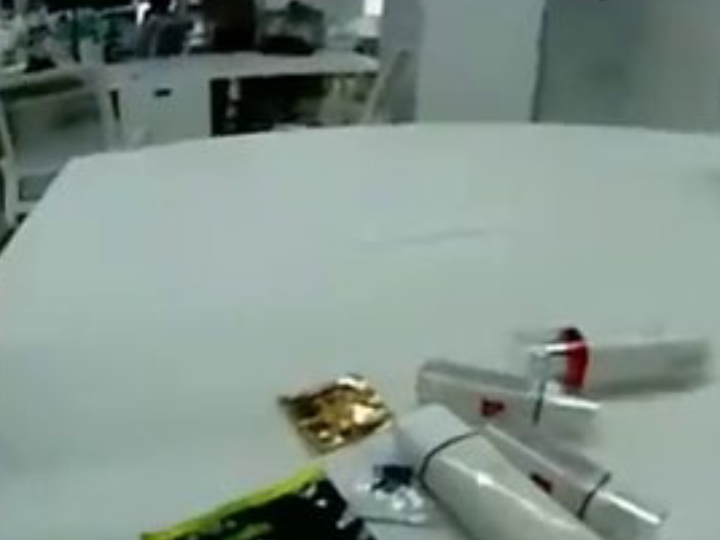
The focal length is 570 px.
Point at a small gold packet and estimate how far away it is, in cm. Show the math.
Location: (337, 412)
Opposite edges: (297, 426), (379, 399)
Apparent span = sqrt((379 - 297)**2 + (426 - 399)**2) = 86 px
Physical span ~ 6.0 cm
Depth = focal length * physical span / apparent span = 570 * 6.0 / 86 = 39.8 cm
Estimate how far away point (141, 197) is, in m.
0.74
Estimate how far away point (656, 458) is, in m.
0.36
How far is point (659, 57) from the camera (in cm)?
298.5
